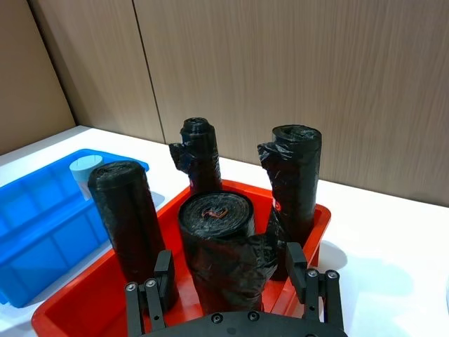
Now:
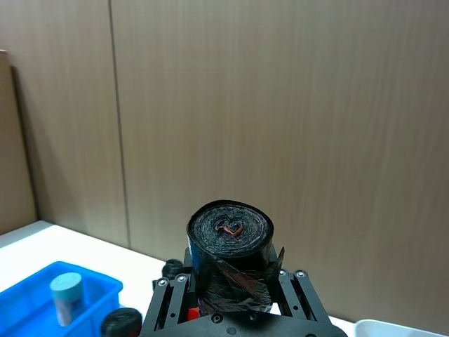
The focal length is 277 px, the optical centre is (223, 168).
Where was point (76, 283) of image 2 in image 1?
[97, 164]
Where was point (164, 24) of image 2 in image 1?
out of view
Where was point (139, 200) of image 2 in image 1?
[167, 82]
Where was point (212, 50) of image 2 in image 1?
out of view
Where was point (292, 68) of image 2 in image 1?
out of view
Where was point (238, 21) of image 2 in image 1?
out of view
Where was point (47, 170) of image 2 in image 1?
[71, 66]
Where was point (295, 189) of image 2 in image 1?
[372, 15]
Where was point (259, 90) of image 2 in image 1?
out of view
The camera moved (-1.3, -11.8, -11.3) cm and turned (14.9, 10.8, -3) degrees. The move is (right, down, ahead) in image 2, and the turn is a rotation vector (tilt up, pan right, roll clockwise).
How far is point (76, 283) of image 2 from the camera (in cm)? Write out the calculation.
Match in image 1: (97, 164)
Lens distortion: small
Corrected for the turn = (97, 164) rotated by (-14.9, -10.8, 3) degrees = (20, 232)
Shift in x = 20 - 76 = -56 px
Pixels from centre = 20 - 223 = -203 px
Depth = (focal length × move right - pixels from centre × move ahead) / shift = (277 × (-1.3) - (-203) × (-11.3)) / (-56) = (-360.1 - 2293.9) / (-56) = -2654 / (-56) = 47.4 cm
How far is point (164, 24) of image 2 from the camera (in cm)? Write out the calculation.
Match in image 1: out of view, so can't triangulate
Estimated depth ≈ 54.2 cm
